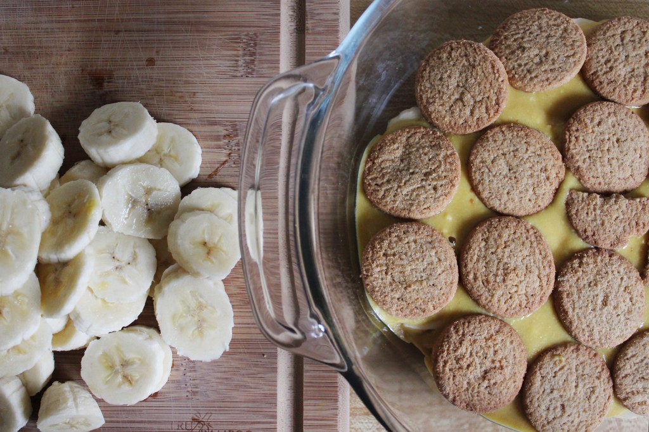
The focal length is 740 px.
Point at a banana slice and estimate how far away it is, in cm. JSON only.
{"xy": [193, 315], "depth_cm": 32.7}
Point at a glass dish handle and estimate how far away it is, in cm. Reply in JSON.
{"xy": [280, 213], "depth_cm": 31.6}
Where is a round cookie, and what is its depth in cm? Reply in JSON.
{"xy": [599, 298], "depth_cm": 30.8}
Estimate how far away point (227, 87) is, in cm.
34.8
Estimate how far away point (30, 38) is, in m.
0.353
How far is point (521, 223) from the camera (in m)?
0.308
